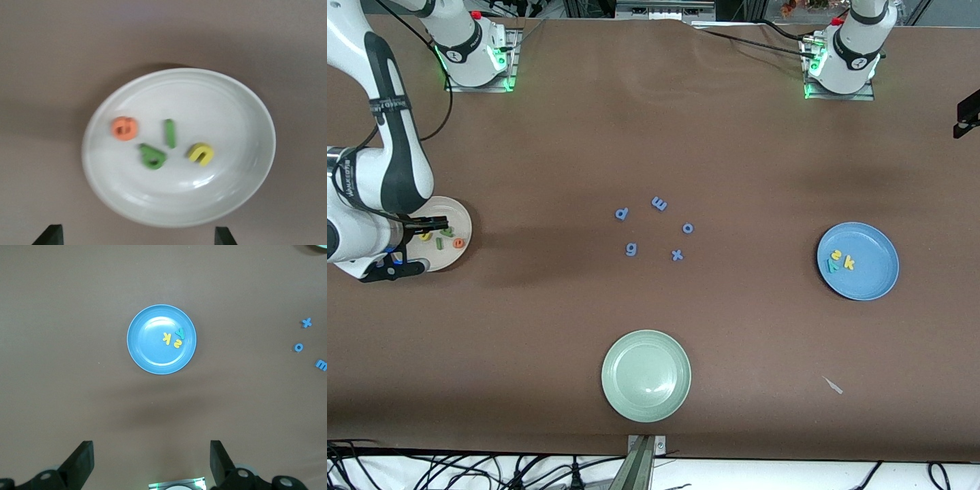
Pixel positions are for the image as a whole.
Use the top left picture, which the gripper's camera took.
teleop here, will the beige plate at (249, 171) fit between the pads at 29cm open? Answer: Yes
